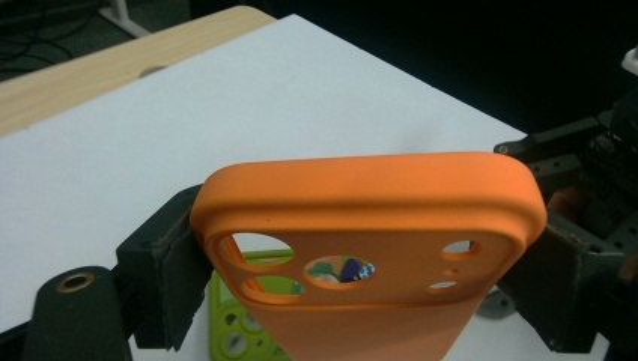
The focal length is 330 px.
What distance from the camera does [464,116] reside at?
1.437ft

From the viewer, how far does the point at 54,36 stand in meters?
1.378

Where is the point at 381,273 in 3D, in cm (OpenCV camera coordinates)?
(1.5, 2.2, 7.6)

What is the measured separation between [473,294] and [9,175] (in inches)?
12.56

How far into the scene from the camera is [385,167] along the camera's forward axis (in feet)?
0.212

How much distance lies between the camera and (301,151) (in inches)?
12.95

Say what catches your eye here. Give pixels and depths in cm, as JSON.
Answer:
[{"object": "orange silicone phone case", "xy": [369, 248], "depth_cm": 6.8}]

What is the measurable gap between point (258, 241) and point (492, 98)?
0.680 m

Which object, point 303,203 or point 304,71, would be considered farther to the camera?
point 304,71

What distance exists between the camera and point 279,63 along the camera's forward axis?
0.418 m

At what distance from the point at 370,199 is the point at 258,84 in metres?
0.349

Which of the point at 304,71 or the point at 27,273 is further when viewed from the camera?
the point at 304,71

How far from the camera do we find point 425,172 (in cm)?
6.3

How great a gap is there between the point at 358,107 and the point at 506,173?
34.6 centimetres

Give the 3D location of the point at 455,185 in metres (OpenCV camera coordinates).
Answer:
(0.025, 0.001, 0.060)

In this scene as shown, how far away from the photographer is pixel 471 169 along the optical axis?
62mm

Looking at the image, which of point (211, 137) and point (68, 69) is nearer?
point (211, 137)

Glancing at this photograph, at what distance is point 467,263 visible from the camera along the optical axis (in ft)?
0.234
